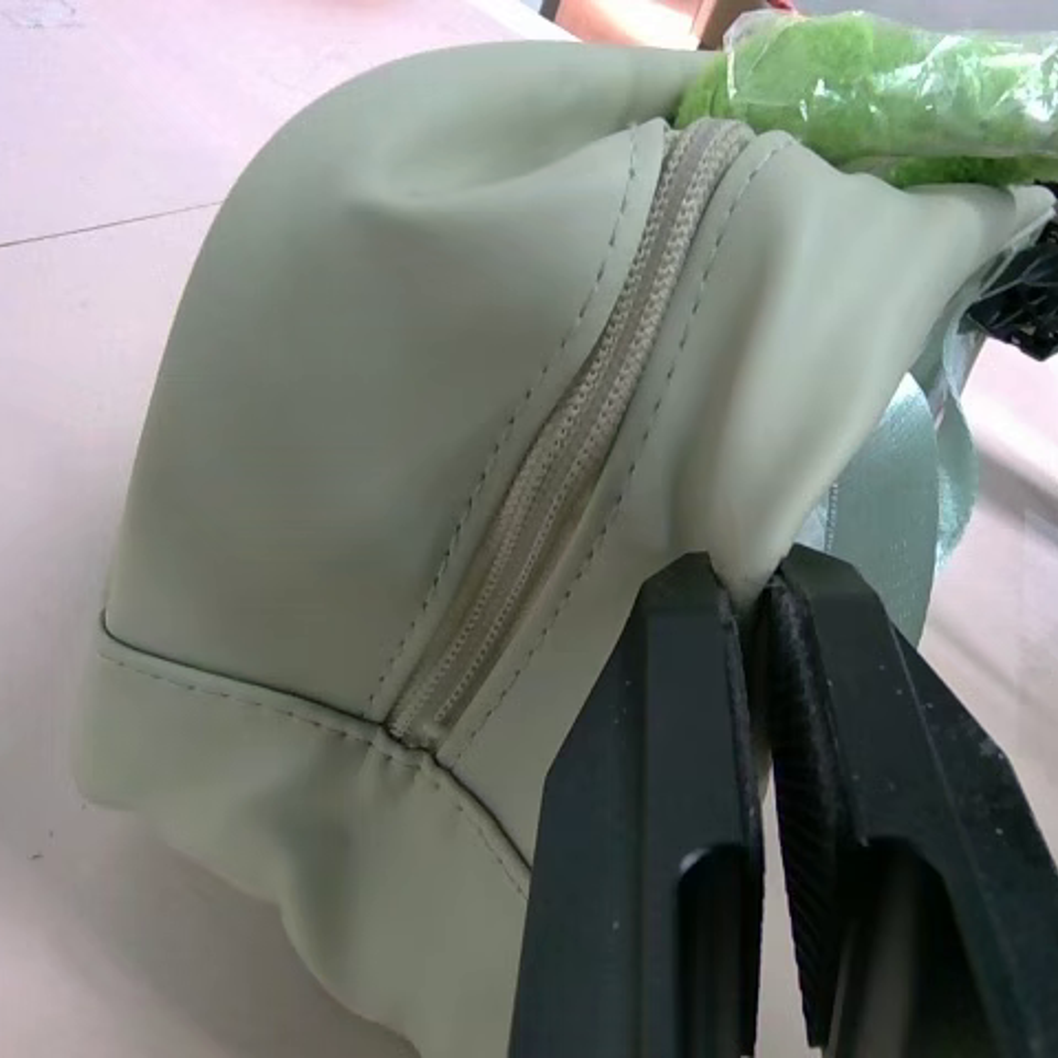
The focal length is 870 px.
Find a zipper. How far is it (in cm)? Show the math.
Pixel: (552, 490)
Endpoints: (423, 744), (721, 122)
Size in pixels = √((721 - 423)² + (744 - 122)²) = 690 px
True size ≈ 8.8 cm
Distance from the camera = focal length · true size / size in pixels = 870 · 8.8 / 690 = 11.1 cm
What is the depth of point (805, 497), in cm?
9.3
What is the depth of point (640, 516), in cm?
10.0
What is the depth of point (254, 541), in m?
0.110
